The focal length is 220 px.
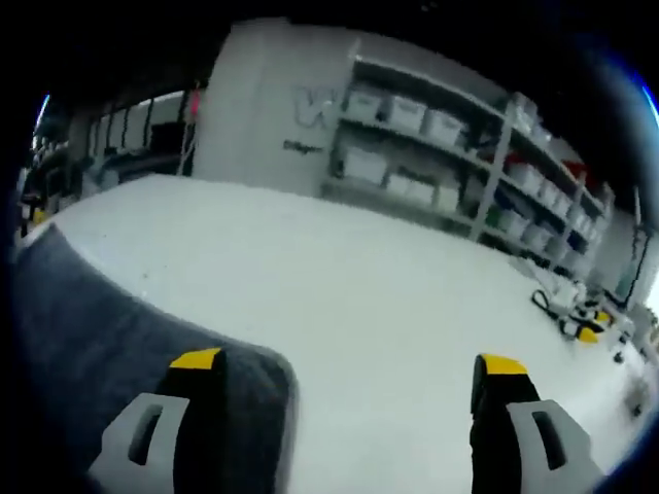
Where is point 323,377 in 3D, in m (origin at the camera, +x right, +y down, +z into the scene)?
(-0.016, 0.103, 0.166)

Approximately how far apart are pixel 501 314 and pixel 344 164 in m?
1.879

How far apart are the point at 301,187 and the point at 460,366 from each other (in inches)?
94.38

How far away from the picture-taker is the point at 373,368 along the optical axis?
0.184 metres

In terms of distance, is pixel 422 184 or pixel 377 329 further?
pixel 422 184

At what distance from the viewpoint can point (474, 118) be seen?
1694mm

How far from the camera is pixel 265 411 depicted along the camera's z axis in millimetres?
118

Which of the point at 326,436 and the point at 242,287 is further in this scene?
the point at 242,287

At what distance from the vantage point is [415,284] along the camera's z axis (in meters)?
0.348

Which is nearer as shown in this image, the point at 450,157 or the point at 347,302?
the point at 347,302

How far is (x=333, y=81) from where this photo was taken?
1809 mm

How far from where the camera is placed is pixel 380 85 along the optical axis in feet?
5.742

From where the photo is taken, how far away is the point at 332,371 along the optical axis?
174 millimetres

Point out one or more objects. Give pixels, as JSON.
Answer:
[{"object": "towel", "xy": [113, 328]}]

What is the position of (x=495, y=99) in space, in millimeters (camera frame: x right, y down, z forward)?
(1922, -1983, 1675)

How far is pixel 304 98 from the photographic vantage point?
1897 millimetres

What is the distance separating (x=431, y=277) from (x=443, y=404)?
0.878 ft

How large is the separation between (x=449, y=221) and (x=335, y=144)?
1578mm
